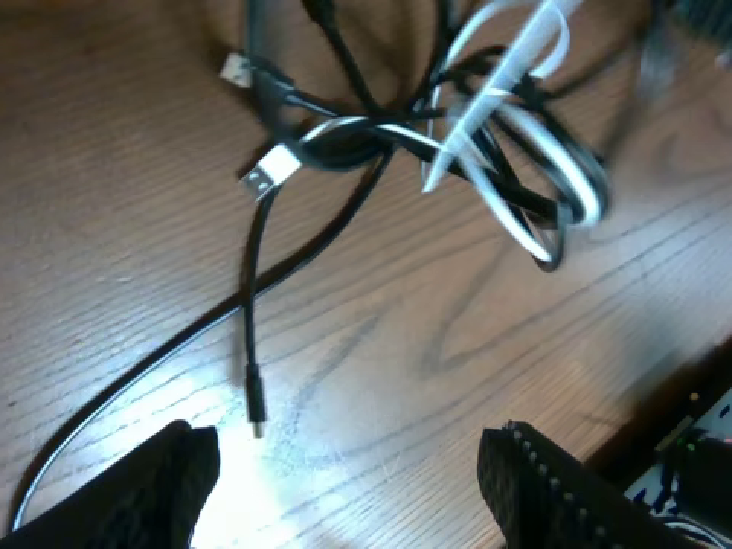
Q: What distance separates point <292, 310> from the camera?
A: 9.7 inches.
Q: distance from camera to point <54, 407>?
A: 8.0 inches.
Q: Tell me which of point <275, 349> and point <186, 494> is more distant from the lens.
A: Point <275, 349>.
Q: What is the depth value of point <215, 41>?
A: 8.4 inches.
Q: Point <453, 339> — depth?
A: 11.8 inches.
